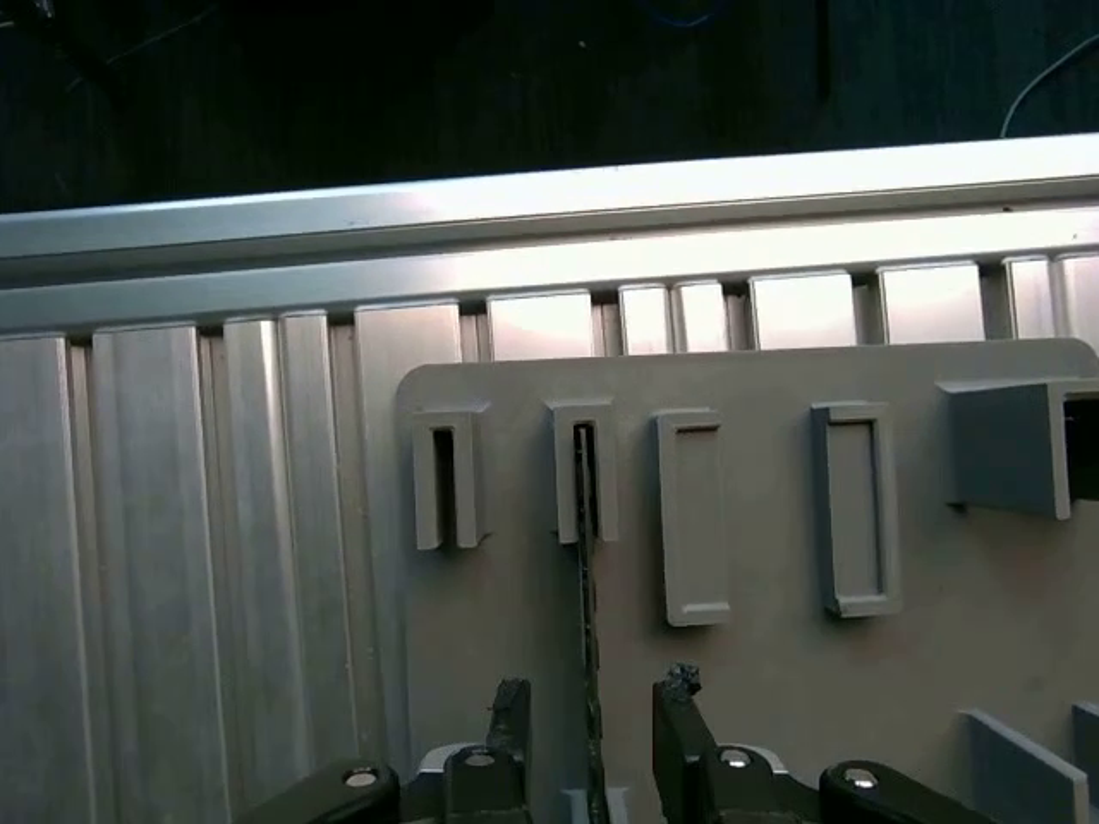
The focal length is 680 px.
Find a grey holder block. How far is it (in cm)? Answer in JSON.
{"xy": [852, 433], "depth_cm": 18.8}
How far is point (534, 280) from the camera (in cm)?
20.4
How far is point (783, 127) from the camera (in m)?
1.059
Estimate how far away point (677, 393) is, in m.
0.197
